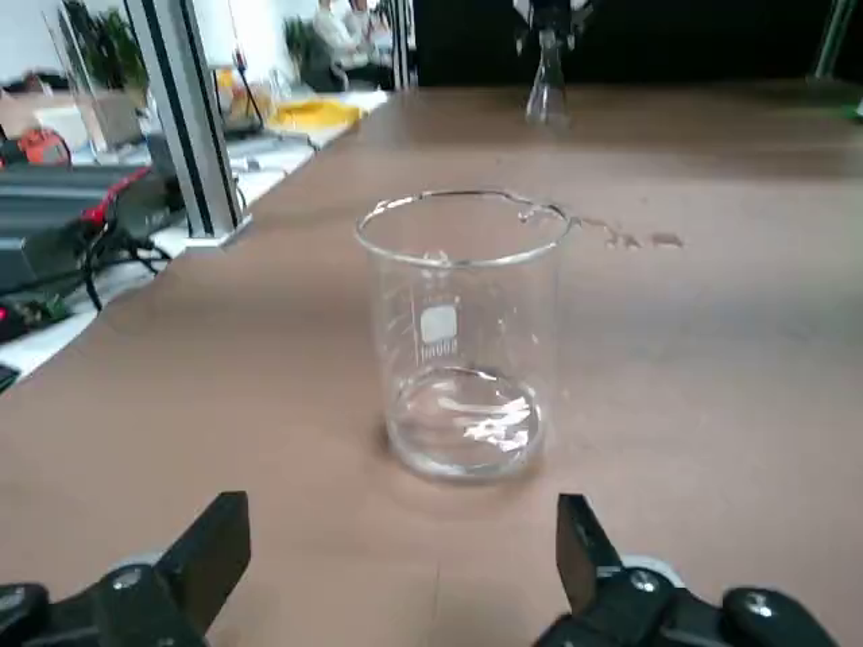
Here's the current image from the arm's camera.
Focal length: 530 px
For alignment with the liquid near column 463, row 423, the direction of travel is right.
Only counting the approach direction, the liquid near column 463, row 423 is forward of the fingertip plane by 0.130 m.
